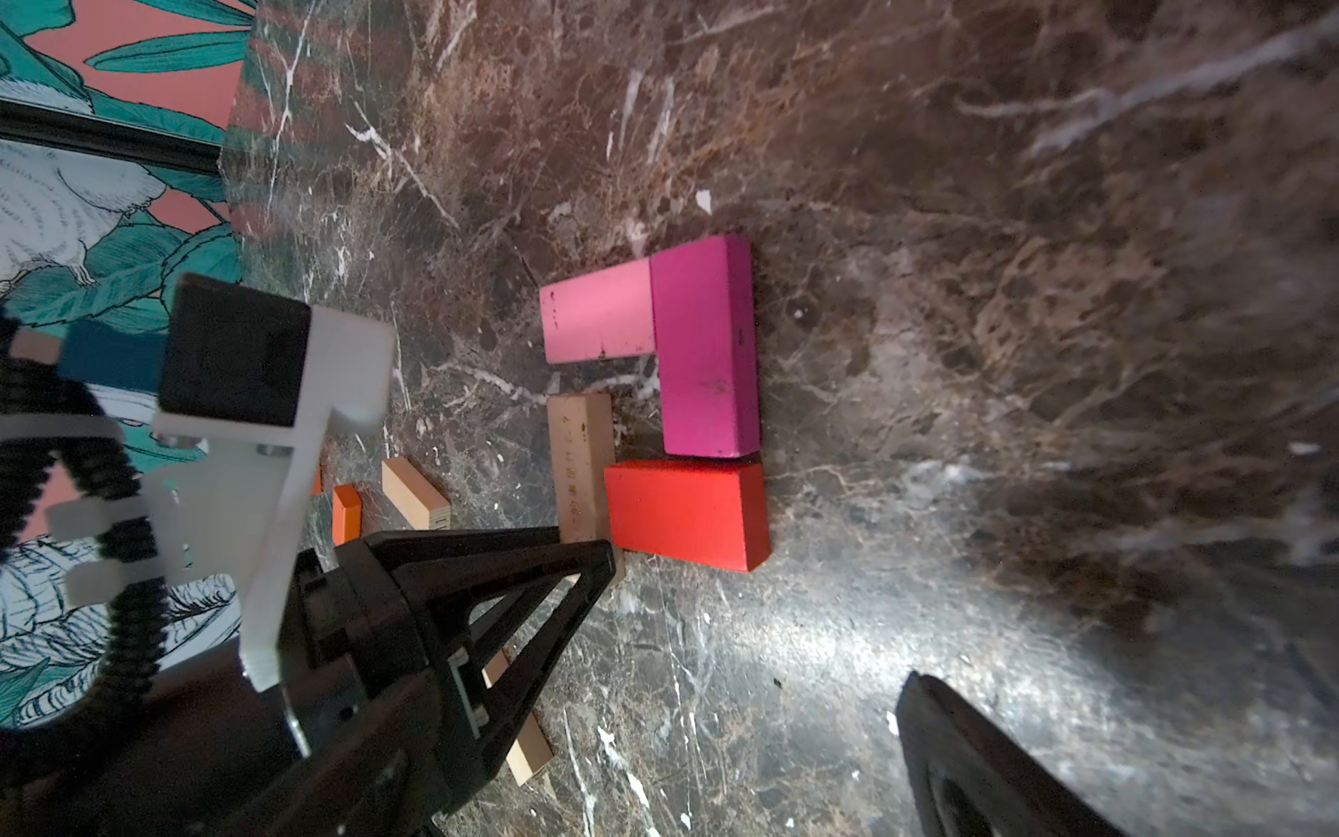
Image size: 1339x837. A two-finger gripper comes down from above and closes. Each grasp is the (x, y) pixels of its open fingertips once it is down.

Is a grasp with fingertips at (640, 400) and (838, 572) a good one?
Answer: Yes

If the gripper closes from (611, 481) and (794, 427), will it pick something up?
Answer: No

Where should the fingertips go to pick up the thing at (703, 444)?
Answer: [[658, 408], [791, 405]]

